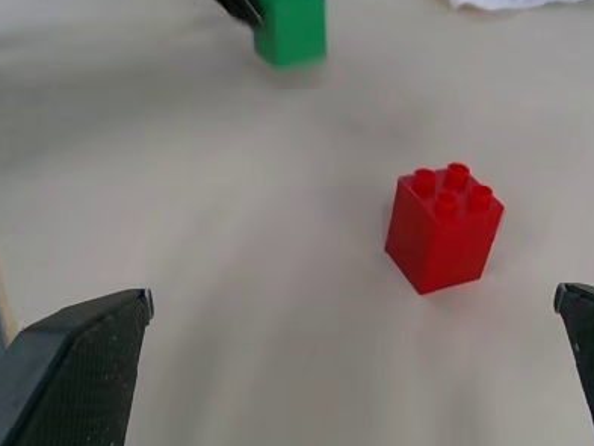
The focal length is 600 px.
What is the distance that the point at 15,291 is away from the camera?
0.775 feet

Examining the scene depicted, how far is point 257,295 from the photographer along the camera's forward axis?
0.783 ft

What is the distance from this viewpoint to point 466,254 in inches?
9.29

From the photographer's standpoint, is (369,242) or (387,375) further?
(369,242)

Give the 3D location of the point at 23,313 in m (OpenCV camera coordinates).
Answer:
(-0.102, 0.034, 0.226)

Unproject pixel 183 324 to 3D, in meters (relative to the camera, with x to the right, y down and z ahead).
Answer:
(-0.042, 0.038, 0.224)

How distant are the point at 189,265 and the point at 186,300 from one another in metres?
0.02

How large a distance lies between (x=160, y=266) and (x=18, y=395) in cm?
18.7

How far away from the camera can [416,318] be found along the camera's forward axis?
23.2cm

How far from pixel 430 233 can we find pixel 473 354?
0.160 feet

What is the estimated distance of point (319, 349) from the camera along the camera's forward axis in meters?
0.22

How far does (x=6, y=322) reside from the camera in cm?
22.3

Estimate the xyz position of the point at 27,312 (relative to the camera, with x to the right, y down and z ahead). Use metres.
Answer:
(-0.101, 0.034, 0.227)

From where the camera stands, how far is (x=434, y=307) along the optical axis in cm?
23.7

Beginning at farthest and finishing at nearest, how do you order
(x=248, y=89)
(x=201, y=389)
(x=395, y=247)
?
(x=248, y=89) → (x=395, y=247) → (x=201, y=389)

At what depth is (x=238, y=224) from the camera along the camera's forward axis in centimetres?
27.5

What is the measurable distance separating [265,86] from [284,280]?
0.17m

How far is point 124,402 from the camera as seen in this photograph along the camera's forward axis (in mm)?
91

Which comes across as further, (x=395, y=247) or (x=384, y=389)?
(x=395, y=247)

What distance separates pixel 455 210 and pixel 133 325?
156 mm

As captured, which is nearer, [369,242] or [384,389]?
[384,389]

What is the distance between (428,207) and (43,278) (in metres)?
0.15

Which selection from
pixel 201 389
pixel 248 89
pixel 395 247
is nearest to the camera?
pixel 201 389
